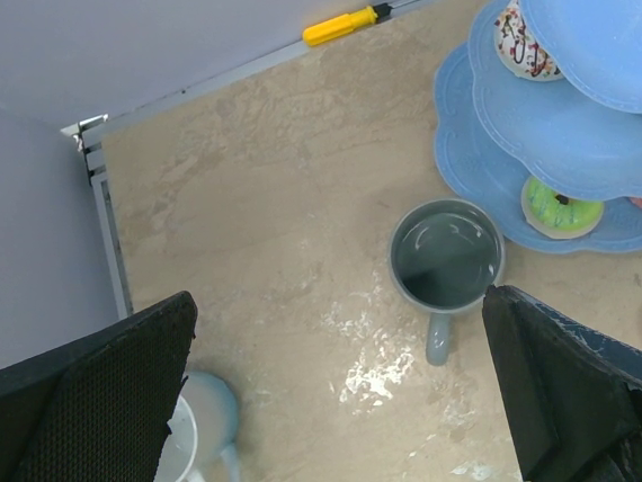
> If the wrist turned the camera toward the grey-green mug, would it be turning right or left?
Right.
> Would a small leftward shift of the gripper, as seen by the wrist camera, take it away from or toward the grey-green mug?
Away from.
